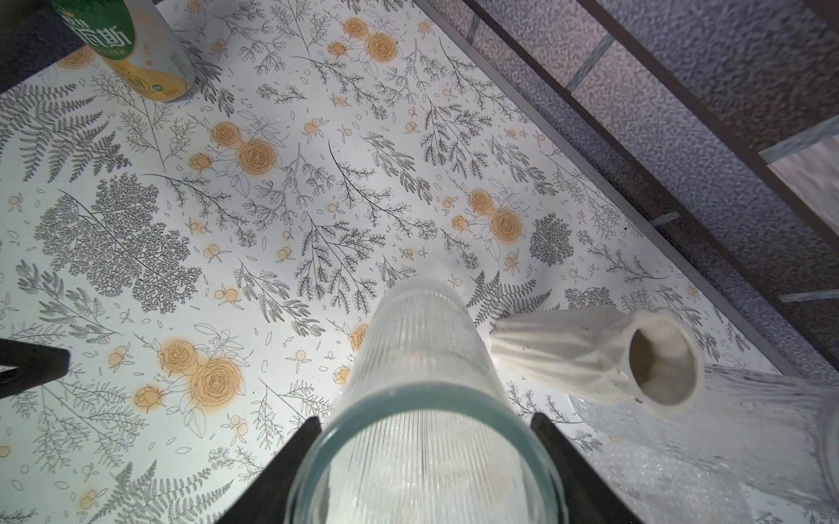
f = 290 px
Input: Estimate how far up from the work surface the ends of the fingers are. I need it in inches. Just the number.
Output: 8.6
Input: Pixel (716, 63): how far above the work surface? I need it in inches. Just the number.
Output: 5.4
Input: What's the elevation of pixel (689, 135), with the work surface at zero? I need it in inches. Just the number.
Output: 3.4
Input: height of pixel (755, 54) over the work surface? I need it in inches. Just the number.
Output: 6.2
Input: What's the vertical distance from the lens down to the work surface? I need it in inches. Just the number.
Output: 12.6
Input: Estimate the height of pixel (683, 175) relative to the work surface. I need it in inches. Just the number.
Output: 2.1
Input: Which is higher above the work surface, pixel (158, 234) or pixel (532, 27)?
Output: pixel (532, 27)
